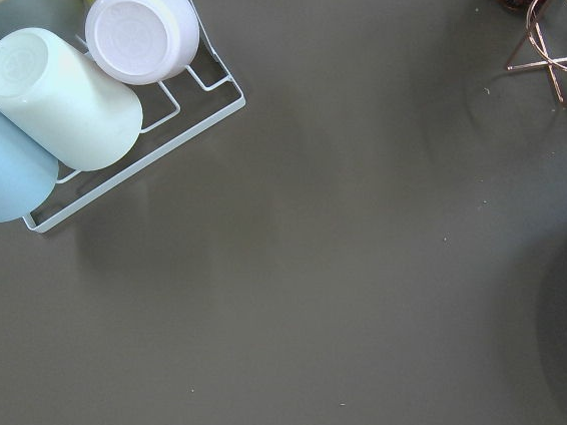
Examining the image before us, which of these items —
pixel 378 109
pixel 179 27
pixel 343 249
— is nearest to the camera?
pixel 179 27

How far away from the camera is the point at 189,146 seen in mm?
440

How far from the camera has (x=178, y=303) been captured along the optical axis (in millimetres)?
406

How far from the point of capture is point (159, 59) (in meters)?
0.30

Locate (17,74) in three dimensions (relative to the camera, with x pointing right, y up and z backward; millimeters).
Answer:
(-160, 83, -286)

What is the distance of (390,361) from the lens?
37.9 centimetres

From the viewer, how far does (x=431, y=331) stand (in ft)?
1.25

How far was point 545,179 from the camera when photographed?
1.319ft

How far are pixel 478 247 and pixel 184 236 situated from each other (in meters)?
0.26

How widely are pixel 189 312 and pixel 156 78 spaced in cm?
19.8

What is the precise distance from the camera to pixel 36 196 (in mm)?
343

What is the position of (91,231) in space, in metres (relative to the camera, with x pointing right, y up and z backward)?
(-0.174, -0.017, -0.429)

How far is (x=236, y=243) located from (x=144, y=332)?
4.29 inches

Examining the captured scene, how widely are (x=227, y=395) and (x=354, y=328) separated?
11.8 centimetres

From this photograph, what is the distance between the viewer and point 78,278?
0.42 metres

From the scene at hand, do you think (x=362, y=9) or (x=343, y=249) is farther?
(x=362, y=9)

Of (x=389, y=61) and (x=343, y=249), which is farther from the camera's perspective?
(x=389, y=61)

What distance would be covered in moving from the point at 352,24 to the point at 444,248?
0.23m

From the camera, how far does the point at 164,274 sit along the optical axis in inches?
16.28

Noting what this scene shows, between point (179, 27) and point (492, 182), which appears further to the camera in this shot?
point (492, 182)

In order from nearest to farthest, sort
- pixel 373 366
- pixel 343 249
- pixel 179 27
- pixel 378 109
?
1. pixel 179 27
2. pixel 373 366
3. pixel 343 249
4. pixel 378 109

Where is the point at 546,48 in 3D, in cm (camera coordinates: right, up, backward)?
(24.7, 15.4, -43.1)

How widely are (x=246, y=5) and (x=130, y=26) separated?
0.21 meters
